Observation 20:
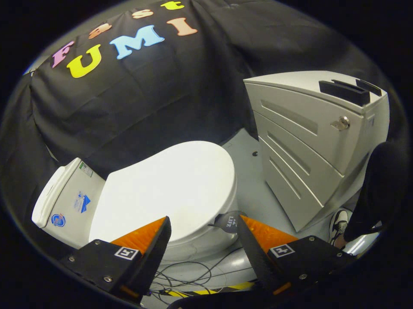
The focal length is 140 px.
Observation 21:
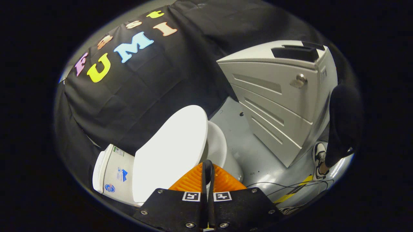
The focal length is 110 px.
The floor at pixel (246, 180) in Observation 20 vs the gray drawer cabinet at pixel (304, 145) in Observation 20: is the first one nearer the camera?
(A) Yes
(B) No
B
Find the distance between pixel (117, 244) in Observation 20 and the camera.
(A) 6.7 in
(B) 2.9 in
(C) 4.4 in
B
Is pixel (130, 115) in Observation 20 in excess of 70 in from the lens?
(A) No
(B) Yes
A
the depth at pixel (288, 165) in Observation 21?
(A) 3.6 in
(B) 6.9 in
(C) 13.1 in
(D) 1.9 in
C
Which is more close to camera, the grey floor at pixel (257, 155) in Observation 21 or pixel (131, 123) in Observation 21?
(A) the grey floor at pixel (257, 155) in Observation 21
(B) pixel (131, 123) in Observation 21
A
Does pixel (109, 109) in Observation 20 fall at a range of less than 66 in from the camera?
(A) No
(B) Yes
B
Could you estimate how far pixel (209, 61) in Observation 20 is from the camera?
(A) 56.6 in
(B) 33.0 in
B
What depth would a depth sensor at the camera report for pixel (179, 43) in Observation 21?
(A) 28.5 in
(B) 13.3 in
A
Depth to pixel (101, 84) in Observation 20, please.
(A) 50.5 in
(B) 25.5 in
B
